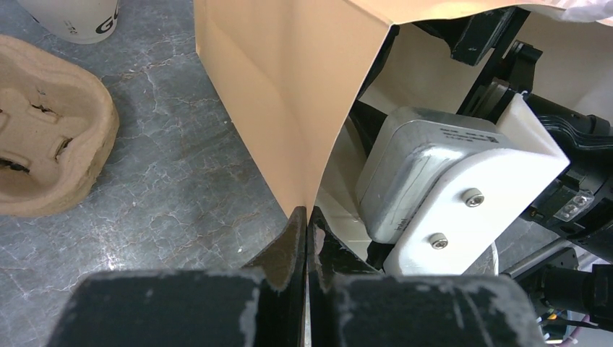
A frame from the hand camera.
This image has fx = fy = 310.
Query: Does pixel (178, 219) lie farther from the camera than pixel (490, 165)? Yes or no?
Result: yes
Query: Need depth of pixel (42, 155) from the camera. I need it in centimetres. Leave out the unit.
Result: 22.8
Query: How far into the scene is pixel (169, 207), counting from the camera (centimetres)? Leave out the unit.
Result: 29.2
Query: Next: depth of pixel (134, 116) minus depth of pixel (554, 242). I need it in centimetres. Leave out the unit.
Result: -25.7
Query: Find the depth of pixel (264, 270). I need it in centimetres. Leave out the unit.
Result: 7.6
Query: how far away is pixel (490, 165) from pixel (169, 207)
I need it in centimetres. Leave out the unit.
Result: 27.8
